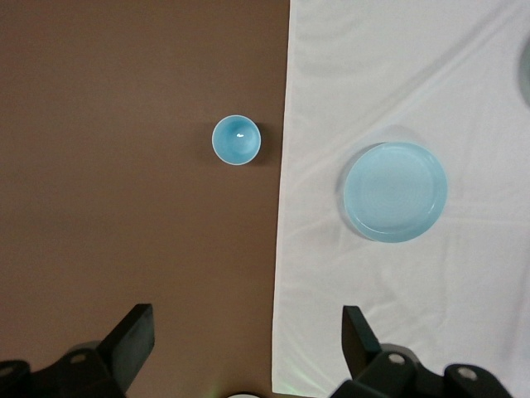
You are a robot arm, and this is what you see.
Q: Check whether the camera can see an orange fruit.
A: no
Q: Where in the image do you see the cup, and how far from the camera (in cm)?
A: (x=238, y=139), 58 cm
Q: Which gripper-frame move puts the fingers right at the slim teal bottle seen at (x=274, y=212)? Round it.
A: I can't tell, because I don't see any slim teal bottle.
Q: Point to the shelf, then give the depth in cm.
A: No shelf in view, so I can't say.
